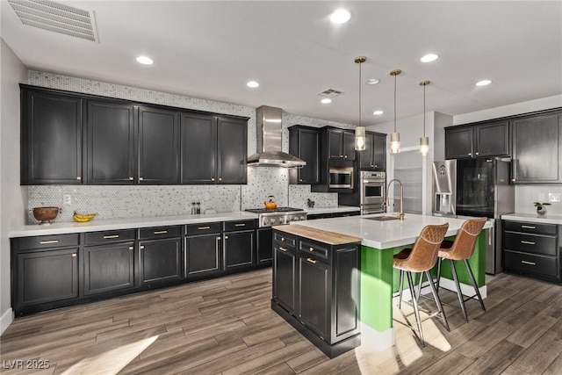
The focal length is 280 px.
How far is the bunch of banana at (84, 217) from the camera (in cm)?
353.7
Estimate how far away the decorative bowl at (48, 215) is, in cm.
326.2
